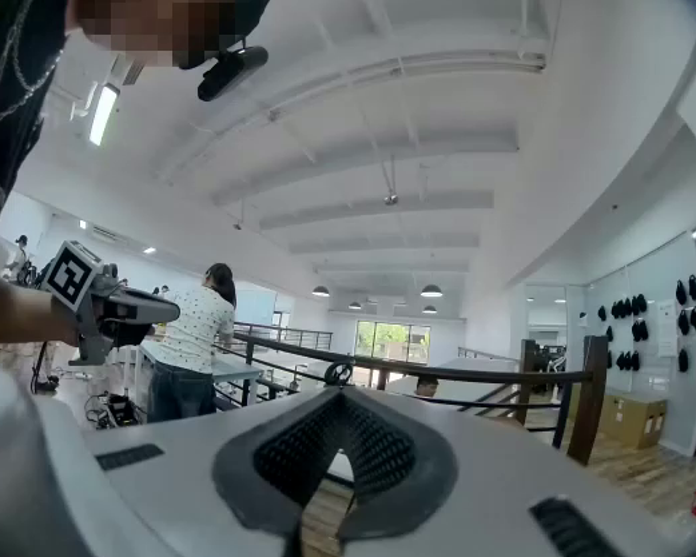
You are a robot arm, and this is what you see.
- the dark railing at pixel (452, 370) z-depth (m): 1.22
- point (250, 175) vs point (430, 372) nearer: point (430, 372)
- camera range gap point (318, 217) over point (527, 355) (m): 2.41
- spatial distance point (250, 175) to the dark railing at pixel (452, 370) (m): 3.99
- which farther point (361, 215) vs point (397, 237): point (397, 237)
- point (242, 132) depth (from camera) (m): 2.07
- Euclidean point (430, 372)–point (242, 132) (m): 3.24
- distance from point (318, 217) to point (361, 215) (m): 0.98
